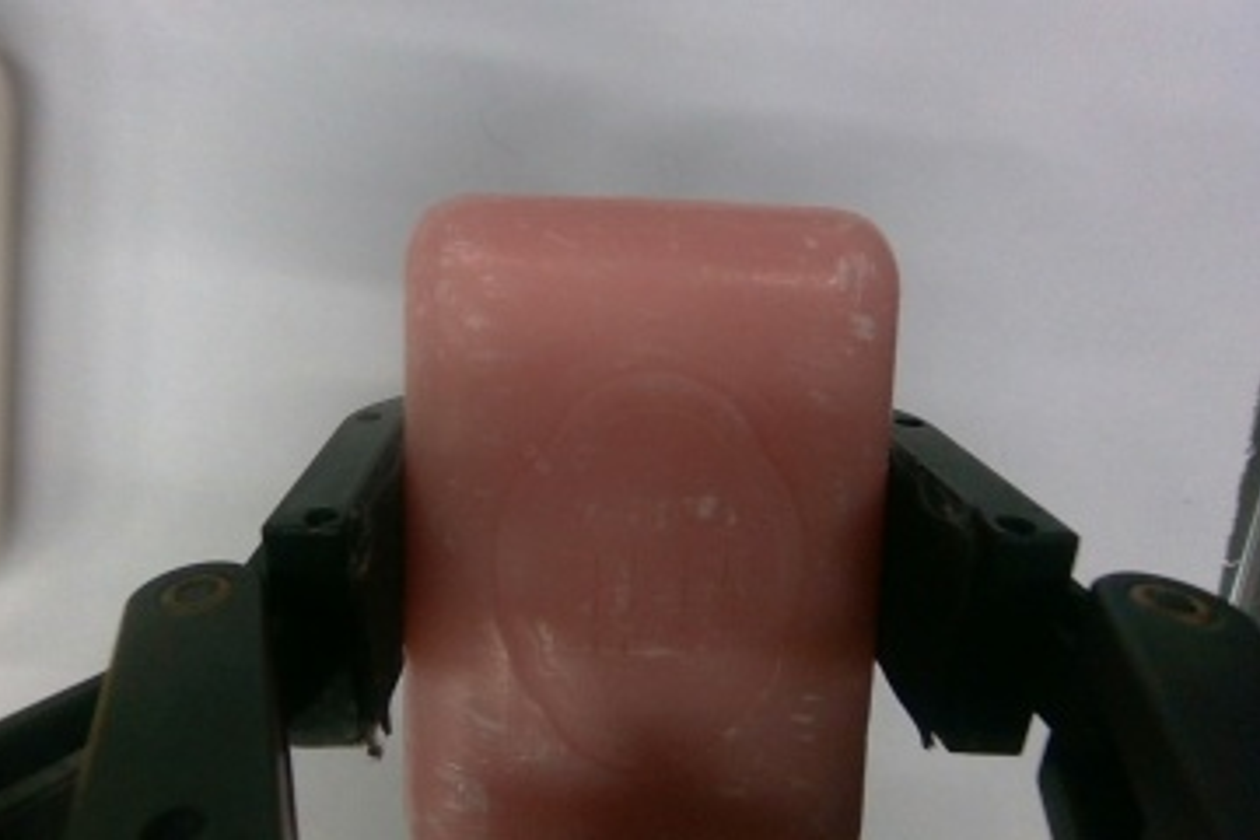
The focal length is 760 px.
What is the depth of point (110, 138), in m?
0.168
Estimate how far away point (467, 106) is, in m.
0.173
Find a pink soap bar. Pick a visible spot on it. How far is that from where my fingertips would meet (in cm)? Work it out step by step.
Where the fingertips would meet: pixel (611, 463), depth ≈ 11.2 cm
Pink soap bar: pixel (649, 397), depth ≈ 7.0 cm
Forward = object depth - fingertip depth = 7.0 - 11.2 = -4.2 cm
Right of the fingertips ≈ 0.0 cm
Down from the fingertips ≈ -0.9 cm
Total distance = √(forward² + right² + down²) = √((-4.2)² + 0.0² + (-0.9)²) = 4.3 cm
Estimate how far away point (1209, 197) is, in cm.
18.7
